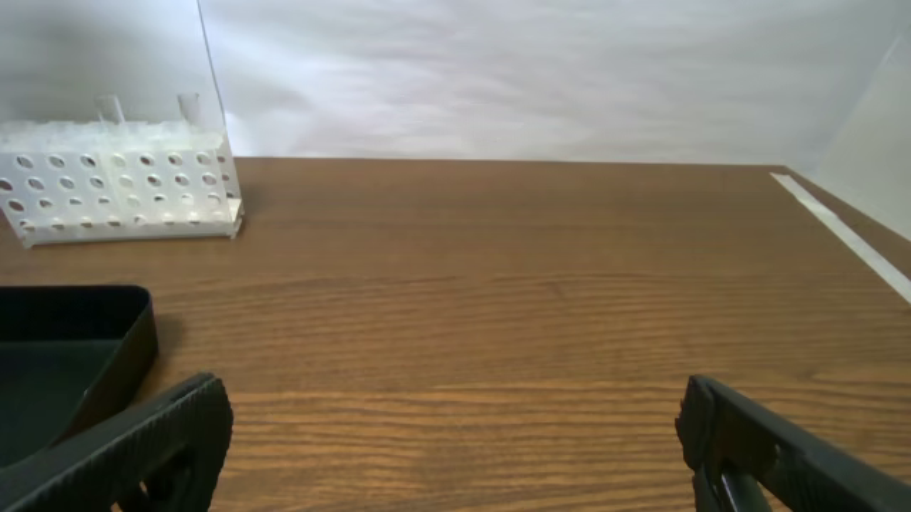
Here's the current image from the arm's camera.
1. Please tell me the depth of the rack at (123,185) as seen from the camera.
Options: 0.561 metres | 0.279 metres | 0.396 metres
0.396 metres
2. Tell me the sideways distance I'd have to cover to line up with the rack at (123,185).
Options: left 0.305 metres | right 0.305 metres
left 0.305 metres
